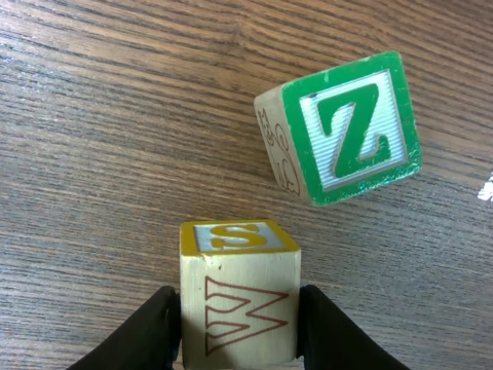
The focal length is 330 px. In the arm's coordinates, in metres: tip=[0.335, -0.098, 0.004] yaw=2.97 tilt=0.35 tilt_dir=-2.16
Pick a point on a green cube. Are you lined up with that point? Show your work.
Green cube: at (336, 117)
Spot straight below the gripper: (238, 304)
Gap right in the picture: about 0.021 m
Gap up in the picture: about 0.051 m
Picture right, in the arm's axes = (cos(yaw), sin(yaw)) = (cos(2.97), sin(2.97)) = (-0.985, 0.171)
Picture up, in the arm's axes = (-sin(yaw), cos(yaw)) = (-0.171, -0.985)
Move = gap right * picture right + gap up * picture up = 0.021 * (-0.985, 0.171) + 0.051 * (-0.171, -0.985) = (-0.029, -0.047) m
New position = tip + move = (0.335, -0.098) + (-0.029, -0.047) = (0.306, -0.145) m
Length of the move = sqrt((-0.029)^2 + (-0.047)^2) = 0.055 m
Lined up (within 0.02 m)? 0.055 >= 0.02, so no
